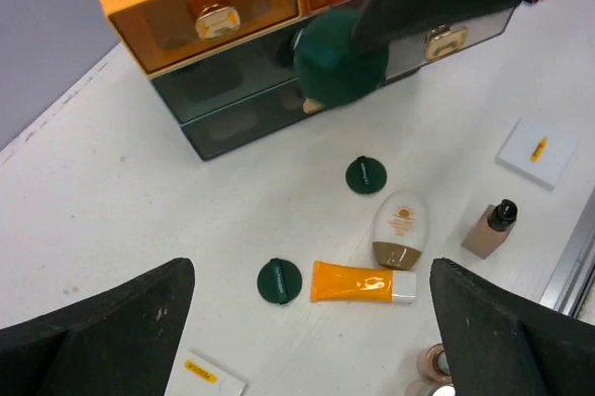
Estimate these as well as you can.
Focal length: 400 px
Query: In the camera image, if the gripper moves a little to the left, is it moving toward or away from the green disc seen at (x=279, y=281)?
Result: Toward.
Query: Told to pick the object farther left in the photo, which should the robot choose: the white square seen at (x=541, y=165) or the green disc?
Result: The green disc.
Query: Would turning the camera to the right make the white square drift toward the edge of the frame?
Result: No.
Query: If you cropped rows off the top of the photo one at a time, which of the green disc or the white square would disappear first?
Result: The white square.
